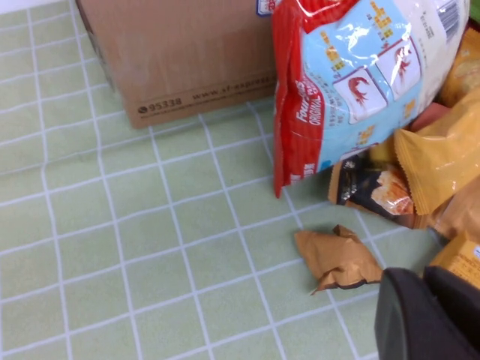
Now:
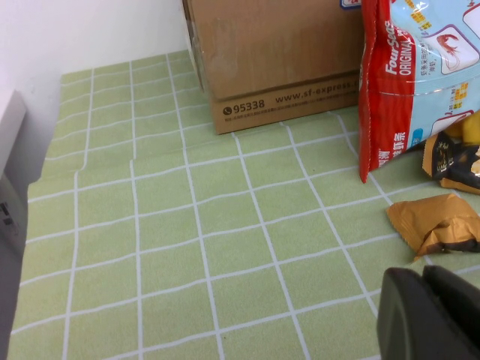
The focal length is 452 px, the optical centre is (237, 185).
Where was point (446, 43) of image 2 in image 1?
[357, 87]
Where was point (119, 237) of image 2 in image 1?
[40, 264]
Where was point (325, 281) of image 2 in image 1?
[237, 312]
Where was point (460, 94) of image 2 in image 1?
[367, 134]
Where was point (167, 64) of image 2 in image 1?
[72, 17]
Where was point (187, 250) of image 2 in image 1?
[110, 279]
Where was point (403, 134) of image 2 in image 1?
[312, 165]
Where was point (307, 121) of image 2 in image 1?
[226, 114]
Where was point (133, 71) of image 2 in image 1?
[33, 25]
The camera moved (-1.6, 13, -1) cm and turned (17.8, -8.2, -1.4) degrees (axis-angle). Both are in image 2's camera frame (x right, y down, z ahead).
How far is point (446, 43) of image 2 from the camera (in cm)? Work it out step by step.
In image 1: (357, 87)
Lens distortion: small
With the camera's turn undone = (357, 87) rotated by (-17.8, 8.2, 1.4) degrees = (428, 232)
Parallax in y = 232 - 43 = 189 px
Pixels from centre = 232 - 185 = 47 px
Depth = (focal length * move down - pixels from centre * move ahead) / parallax = (452 * 13 - 47 * (-1)) / 189 = (5876 - (-47)) / 189 = 5923 / 189 = 31.3 cm
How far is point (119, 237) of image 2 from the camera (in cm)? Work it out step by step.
In image 1: (40, 264)
Lens distortion: small
With the camera's turn undone = (40, 264) rotated by (-17.8, 8.2, 1.4) degrees = (93, 409)
Parallax in y = 409 - 237 = 172 px
Pixels from centre = 409 - 185 = 224 px
Depth = (focal length * move down - pixels from centre * move ahead) / parallax = (452 * 13 - 224 * (-1)) / 172 = (5876 - (-224)) / 172 = 6100 / 172 = 35.5 cm
